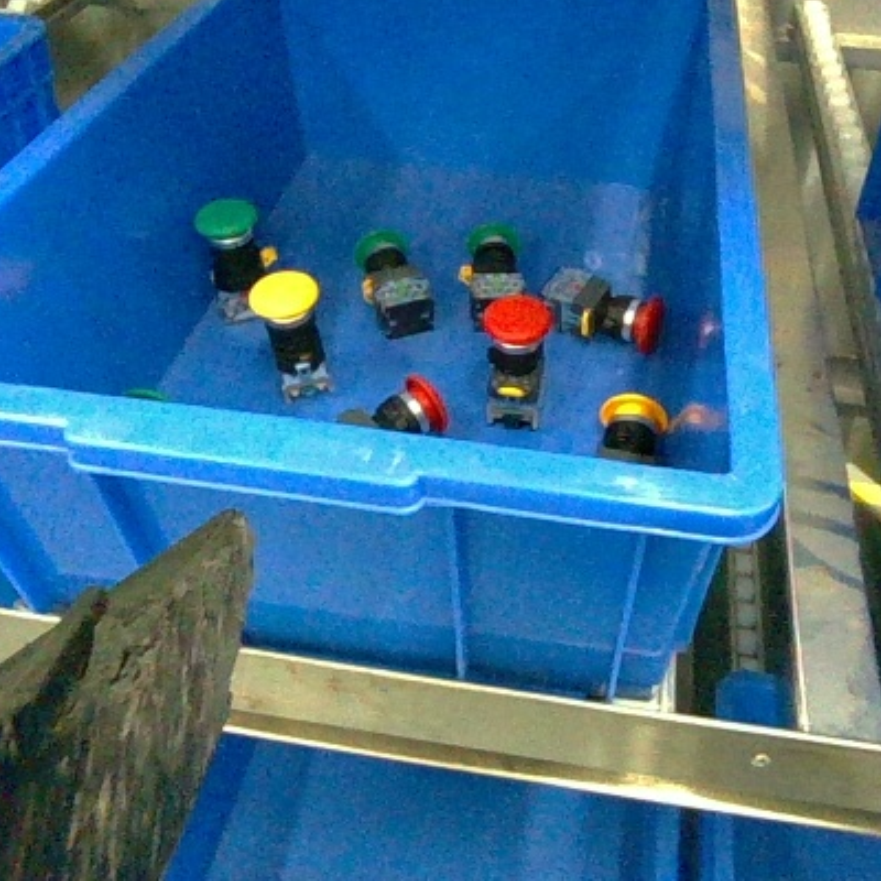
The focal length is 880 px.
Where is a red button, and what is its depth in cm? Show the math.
Position in the image: (514, 327)
Endpoints: (483, 320), (551, 320)
Span in the image = 551 - 483 = 68 px
Physical span: about 4.0 cm
Depth = focal length * physical span / span in the image = 880 * 4.0 / 68 = 51.8 cm
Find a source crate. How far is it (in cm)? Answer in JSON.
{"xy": [423, 476], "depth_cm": 28.3}
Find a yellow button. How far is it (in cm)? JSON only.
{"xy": [285, 300], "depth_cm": 50.9}
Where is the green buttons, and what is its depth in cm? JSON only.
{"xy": [225, 221], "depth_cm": 55.3}
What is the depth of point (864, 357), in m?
0.569
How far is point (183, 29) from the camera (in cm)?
54.4
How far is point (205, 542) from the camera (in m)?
0.095
